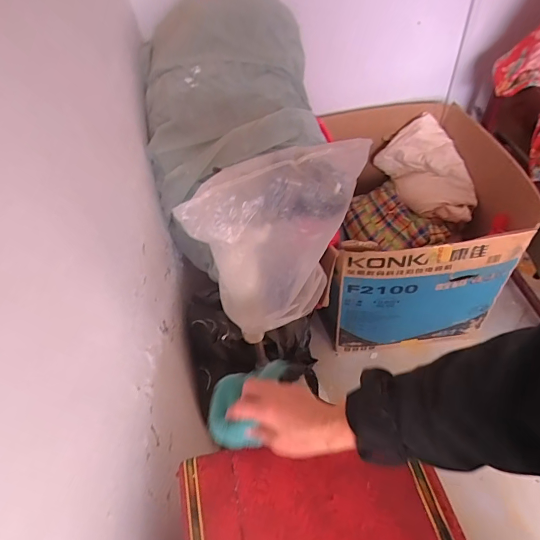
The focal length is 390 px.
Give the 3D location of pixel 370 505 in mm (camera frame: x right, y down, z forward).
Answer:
(128, 300, 495)

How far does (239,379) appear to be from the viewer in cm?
58.3

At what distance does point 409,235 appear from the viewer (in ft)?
4.596

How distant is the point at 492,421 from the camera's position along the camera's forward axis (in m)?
0.357

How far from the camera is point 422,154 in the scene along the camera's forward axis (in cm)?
142.1

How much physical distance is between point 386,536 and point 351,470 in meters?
0.080

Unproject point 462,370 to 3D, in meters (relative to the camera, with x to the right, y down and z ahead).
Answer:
(0.183, 0.095, 0.369)

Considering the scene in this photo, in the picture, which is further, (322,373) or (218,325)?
(322,373)

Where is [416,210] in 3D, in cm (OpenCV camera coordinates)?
(53.6, -21.8, 142.0)

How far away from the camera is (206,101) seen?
3.008ft

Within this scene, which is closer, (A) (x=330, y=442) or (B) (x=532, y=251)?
(A) (x=330, y=442)

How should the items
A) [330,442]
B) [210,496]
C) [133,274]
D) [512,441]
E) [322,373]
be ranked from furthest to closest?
[322,373], [133,274], [210,496], [330,442], [512,441]

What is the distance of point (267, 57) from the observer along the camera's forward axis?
3.039ft

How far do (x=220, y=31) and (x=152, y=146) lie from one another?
12.67 inches

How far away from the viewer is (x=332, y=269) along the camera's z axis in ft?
3.565

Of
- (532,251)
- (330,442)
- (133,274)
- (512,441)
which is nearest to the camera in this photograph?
(512,441)

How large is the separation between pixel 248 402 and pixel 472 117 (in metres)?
1.287

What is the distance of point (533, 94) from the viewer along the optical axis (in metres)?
1.150

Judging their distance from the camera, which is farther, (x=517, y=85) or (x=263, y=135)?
(x=517, y=85)

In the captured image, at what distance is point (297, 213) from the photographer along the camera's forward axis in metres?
0.528

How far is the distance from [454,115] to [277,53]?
709 millimetres

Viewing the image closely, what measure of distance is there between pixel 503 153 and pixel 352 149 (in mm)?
925

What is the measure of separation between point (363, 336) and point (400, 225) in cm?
45.1
